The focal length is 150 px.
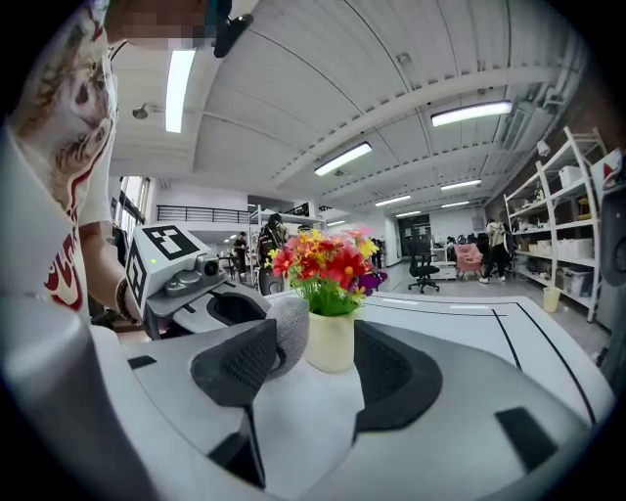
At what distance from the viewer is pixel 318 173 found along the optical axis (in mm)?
2947

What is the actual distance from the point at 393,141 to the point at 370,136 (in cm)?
54.3

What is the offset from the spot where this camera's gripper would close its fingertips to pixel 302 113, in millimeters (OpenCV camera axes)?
(-179, -2078, 1622)

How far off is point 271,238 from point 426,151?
379.7 cm

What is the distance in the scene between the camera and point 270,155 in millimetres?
2685

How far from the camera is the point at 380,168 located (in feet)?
11.31

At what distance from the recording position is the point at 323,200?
505.8 centimetres

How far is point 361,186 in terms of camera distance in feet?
13.68

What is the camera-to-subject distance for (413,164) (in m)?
3.01

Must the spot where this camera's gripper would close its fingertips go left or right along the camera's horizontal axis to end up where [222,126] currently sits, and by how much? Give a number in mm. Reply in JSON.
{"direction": "left", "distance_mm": 1454}

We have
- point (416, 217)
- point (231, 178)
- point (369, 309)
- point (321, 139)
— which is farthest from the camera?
point (416, 217)

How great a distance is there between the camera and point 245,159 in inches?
106.34

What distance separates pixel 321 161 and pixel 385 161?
1.60 m

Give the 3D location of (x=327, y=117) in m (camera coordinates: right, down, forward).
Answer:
(0.186, -2.049, 1.851)

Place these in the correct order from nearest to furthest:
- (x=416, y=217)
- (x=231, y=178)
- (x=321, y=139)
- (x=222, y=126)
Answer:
(x=222, y=126) < (x=321, y=139) < (x=231, y=178) < (x=416, y=217)

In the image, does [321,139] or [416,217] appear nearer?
[321,139]

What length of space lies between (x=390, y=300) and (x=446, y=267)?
413.3 centimetres

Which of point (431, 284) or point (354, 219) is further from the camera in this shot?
point (354, 219)

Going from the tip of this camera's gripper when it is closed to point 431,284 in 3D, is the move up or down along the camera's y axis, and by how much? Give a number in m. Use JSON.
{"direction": "down", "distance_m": 0.697}

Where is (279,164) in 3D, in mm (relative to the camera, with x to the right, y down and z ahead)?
(-834, -1952, 3099)

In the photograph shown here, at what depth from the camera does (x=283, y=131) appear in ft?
6.84

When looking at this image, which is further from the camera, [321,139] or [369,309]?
[321,139]

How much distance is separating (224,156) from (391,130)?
10.629 feet

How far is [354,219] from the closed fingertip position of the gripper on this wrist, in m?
5.79

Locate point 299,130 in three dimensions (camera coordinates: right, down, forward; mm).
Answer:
(-263, -2016, 2107)

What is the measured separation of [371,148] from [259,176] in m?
2.75

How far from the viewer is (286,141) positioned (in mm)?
2335
